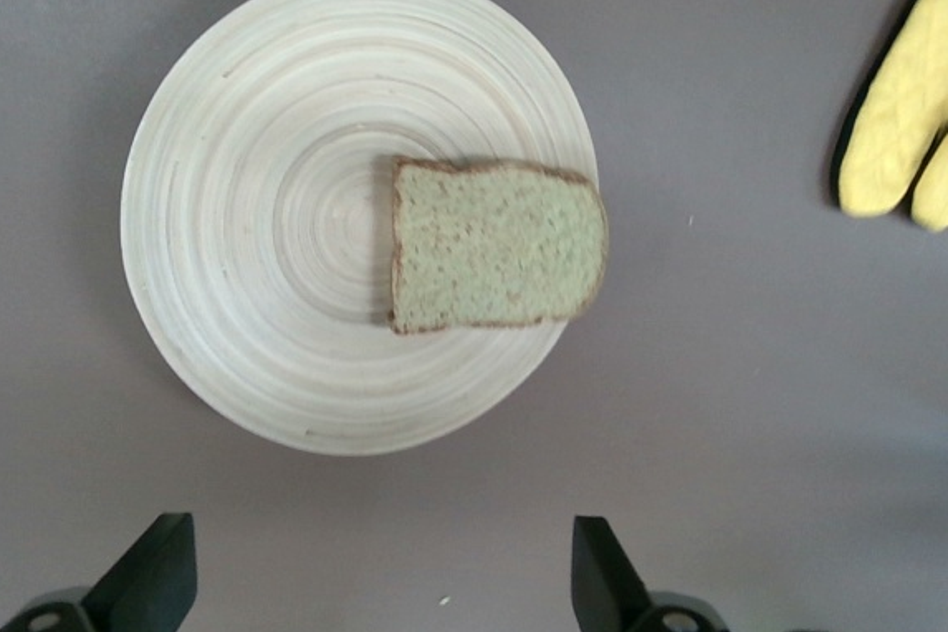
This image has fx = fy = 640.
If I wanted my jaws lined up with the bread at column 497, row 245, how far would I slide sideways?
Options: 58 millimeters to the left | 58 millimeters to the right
58 millimeters to the right
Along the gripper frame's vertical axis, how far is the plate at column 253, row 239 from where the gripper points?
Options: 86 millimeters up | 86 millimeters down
86 millimeters up
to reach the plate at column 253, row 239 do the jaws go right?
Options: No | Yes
No
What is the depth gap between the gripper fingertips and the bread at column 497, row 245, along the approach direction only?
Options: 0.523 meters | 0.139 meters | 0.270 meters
0.270 meters
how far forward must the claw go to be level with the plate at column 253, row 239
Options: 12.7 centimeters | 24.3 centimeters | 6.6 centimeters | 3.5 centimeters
24.3 centimeters
